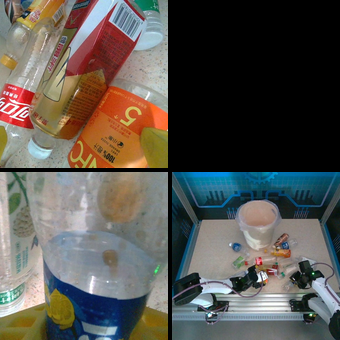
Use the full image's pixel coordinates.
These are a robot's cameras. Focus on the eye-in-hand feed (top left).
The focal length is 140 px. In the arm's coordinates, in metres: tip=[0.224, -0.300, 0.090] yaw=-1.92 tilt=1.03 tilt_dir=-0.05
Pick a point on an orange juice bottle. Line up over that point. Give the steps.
Orange juice bottle: at (120, 129)
Where the gripper would land: (84, 137)
Error right in the image ≈ 0.030 m
Error up in the image ≈ 0.003 m
Image right, in the arm's axes = (cos(yaw), sin(yaw)) = (cos(-1.92), sin(-1.92)) = (-0.342, -0.940)
Image up, in the arm's axes = (-sin(yaw), cos(yaw)) = (0.940, -0.342)
Move = error right × image right + error up × image up = 0.030 × (-0.342, -0.940) + 0.003 × (0.940, -0.342) = (-0.007, -0.029) m
Goal = tip + move = (0.224, -0.300) + (-0.007, -0.029) = (0.217, -0.329) m
Distance to move = √((-0.007)² + (-0.029)²) = 0.030 m
Lined up before the move (within 0.02 m)? 0.030 ≥ 0.02, so no
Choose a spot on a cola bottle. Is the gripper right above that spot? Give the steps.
Cola bottle: at (11, 108)
Where the gripper would land: (84, 137)
Error right in the image ≈ -0.093 m
Error up in the image ≈ 0.037 m
Image right, in the arm's axes = (cos(yaw), sin(yaw)) = (cos(-1.92), sin(-1.92)) = (-0.342, -0.940)
Image up, in the arm's axes = (-sin(yaw), cos(yaw)) = (0.940, -0.342)
Move = error right × image right + error up × image up = -0.093 × (-0.342, -0.940) + 0.037 × (0.940, -0.342) = (0.067, 0.075) m
Goal = tip + move = (0.224, -0.300) + (0.067, 0.075) = (0.291, -0.225) m
Distance to move = √(0.067² + 0.075²) = 0.101 m
Lined up (within 0.02 m)? 0.101 ≥ 0.02, so no
